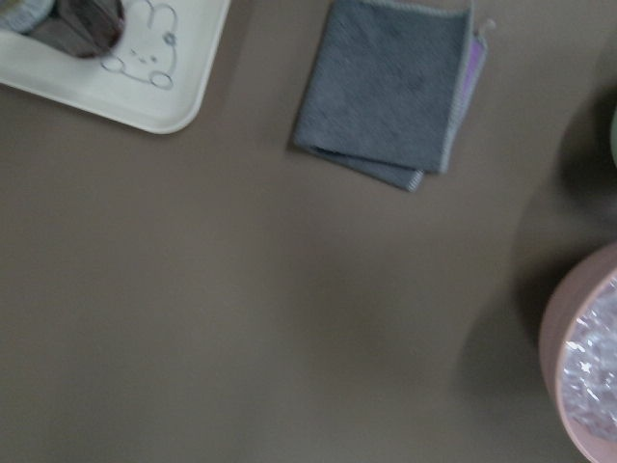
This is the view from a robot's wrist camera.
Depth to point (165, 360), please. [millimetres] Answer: 416
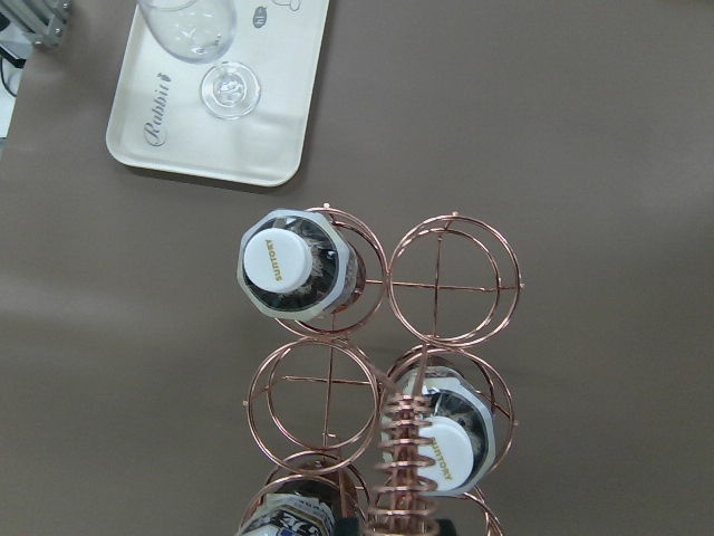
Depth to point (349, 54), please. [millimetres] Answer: 615
